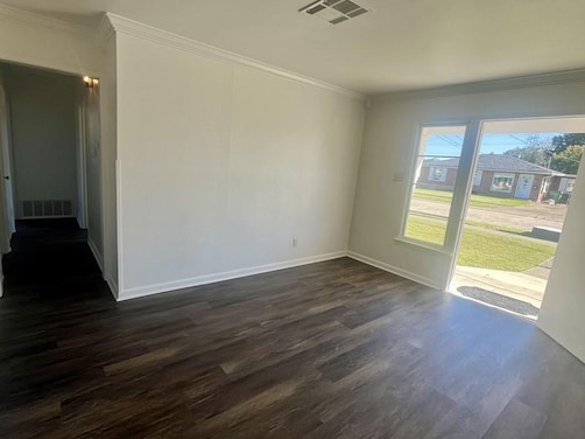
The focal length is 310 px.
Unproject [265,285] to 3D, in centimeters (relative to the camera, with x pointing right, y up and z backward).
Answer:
(-36, -81, -383)

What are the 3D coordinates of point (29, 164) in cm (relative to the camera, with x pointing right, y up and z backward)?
(-516, 109, -565)

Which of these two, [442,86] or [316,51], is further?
[442,86]

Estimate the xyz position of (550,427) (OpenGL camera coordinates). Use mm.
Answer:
(1615, -1312, -2106)

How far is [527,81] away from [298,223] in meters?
3.06

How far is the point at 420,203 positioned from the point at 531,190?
122cm

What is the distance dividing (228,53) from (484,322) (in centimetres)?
391

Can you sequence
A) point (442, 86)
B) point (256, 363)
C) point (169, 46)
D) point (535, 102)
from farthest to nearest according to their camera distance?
point (442, 86) → point (535, 102) → point (169, 46) → point (256, 363)

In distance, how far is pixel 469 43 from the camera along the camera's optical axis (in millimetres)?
2715

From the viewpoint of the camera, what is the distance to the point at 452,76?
12.0 ft

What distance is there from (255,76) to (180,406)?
331 cm

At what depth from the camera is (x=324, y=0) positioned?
210cm

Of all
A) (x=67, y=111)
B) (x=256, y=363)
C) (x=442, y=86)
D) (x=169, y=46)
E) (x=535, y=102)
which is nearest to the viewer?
(x=256, y=363)

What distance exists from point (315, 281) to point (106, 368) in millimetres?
2590

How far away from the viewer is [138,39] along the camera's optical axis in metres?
2.65

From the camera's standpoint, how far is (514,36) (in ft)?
8.32

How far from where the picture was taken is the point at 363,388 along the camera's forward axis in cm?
224

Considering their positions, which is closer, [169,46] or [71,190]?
[169,46]

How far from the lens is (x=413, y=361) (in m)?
2.63

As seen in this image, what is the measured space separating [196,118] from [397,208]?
3112mm

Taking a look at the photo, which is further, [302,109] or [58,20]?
[302,109]

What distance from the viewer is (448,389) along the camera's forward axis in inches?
92.2

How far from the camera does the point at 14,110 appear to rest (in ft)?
17.6
